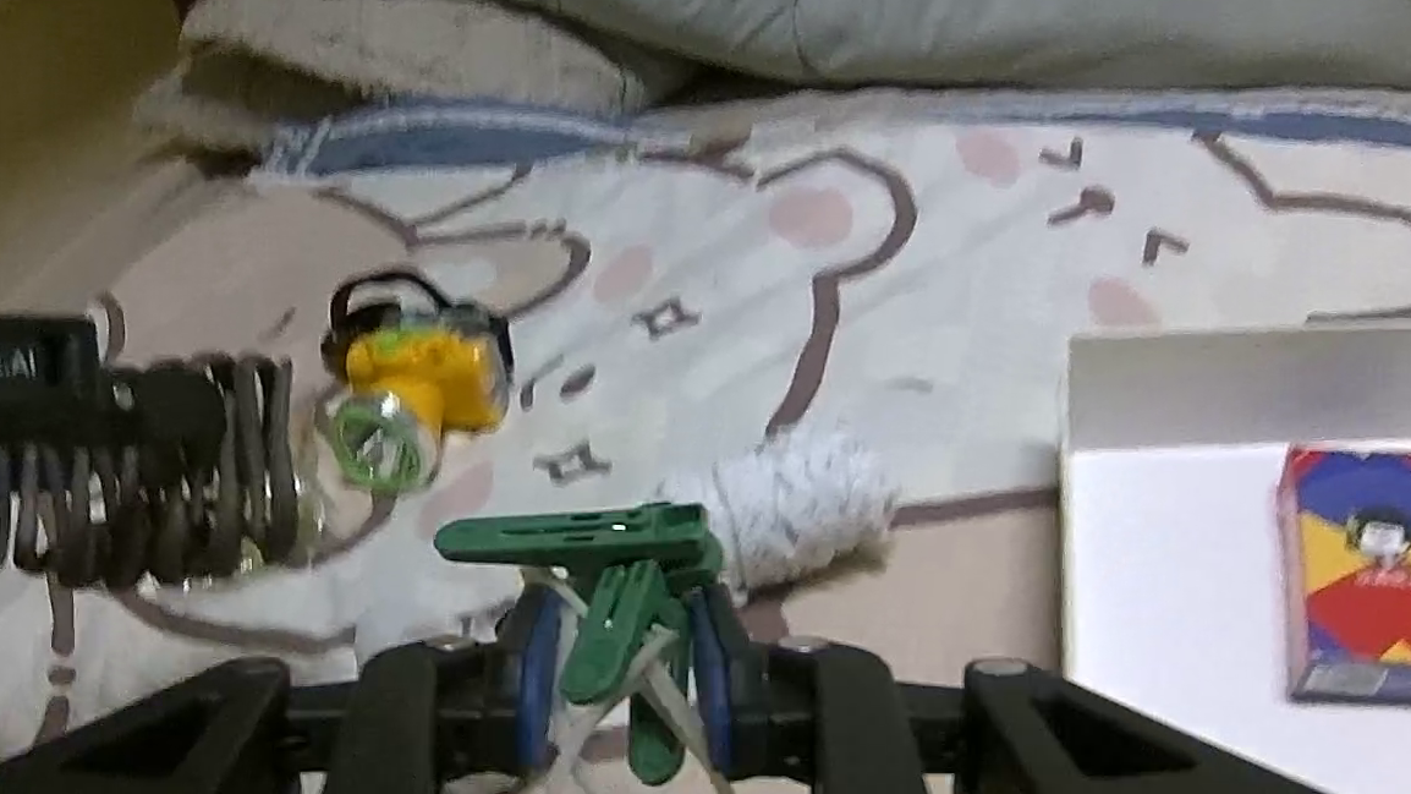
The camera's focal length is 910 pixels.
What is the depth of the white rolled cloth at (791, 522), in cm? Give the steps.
Real size ~ 4.4 cm
Opposite edges: (760, 445), (813, 575)
Size in pixels = sqrt((813 - 760)**2 + (575 - 445)**2) = 140 px
Distance = focal length * real size / size in pixels = 910 * 4.4 / 140 = 28.6 cm
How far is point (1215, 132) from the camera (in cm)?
41.3
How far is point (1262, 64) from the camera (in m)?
0.509
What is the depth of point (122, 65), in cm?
97.2
